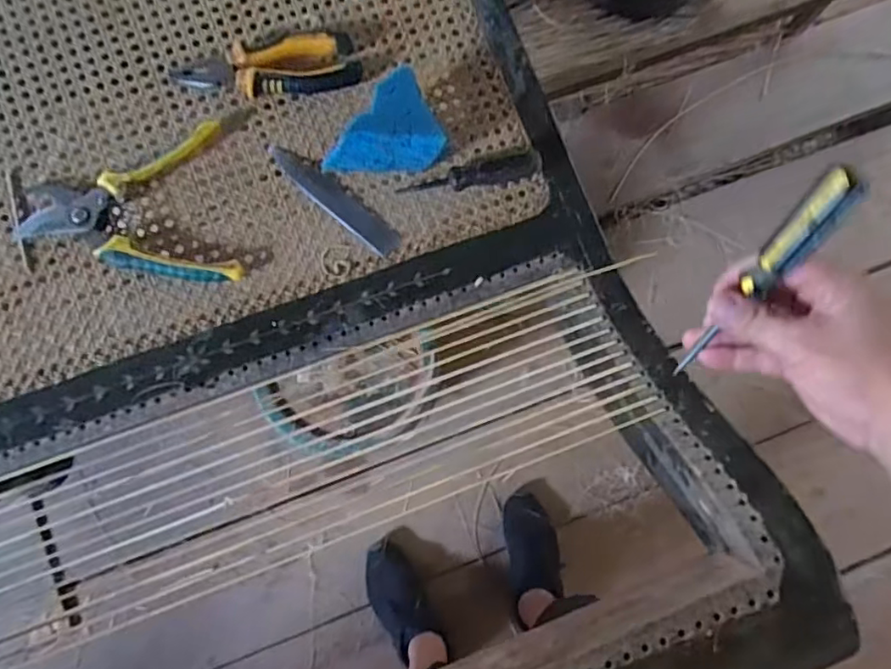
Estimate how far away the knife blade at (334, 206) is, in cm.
53.3
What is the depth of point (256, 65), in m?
0.520
